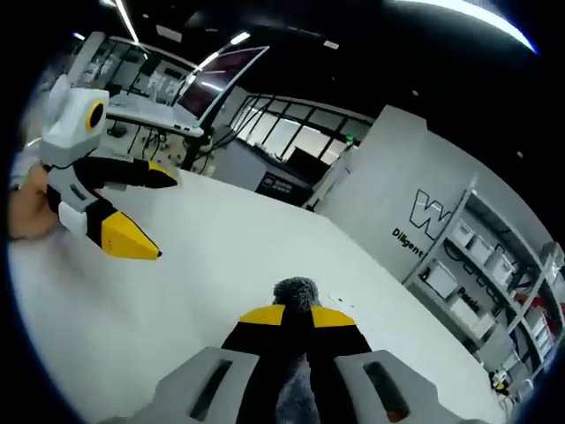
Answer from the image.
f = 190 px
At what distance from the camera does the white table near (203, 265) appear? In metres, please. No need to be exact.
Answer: 0.23 m
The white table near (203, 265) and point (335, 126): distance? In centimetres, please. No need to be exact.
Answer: 418 cm
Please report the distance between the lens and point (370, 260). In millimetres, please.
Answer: 818 mm
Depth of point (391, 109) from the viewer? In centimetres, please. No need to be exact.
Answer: 228 cm
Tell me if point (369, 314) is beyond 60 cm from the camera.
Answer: no
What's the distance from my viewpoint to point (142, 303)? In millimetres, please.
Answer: 124 mm
